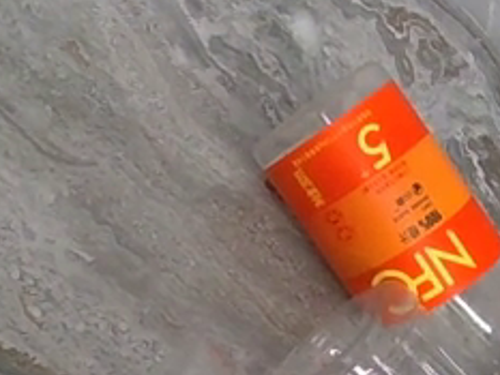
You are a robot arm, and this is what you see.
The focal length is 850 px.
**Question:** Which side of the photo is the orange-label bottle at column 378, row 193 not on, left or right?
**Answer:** left

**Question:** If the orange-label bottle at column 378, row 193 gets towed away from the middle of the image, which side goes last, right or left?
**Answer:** left

